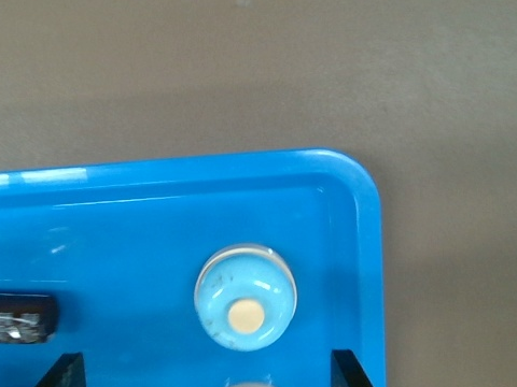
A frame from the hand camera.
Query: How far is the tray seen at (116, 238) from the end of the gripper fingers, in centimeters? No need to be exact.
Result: 13 cm
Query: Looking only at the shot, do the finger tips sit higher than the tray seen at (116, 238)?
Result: no
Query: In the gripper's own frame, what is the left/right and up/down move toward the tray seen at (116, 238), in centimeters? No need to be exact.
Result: 7 cm to the left, 3 cm up
